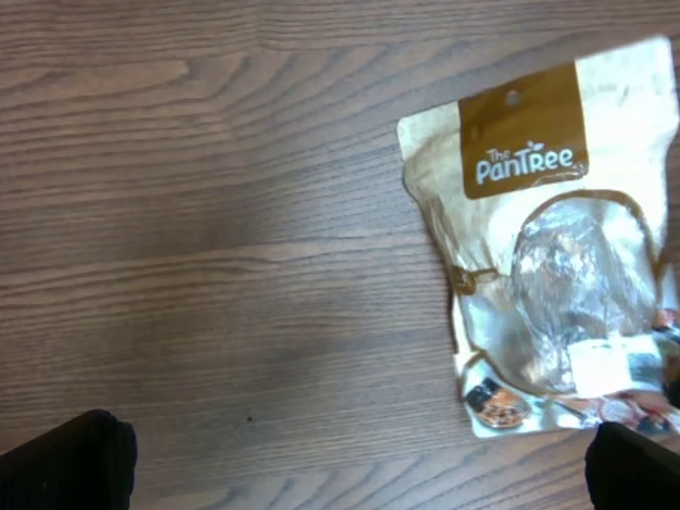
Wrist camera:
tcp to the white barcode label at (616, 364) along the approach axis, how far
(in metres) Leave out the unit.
0.161
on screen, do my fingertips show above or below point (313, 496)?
above
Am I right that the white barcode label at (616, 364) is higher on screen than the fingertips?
yes
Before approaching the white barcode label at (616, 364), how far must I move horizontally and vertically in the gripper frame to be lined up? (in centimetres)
15.3 right / 10.4 down
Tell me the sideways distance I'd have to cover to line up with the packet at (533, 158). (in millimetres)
99 right
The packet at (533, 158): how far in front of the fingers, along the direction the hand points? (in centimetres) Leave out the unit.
20.4
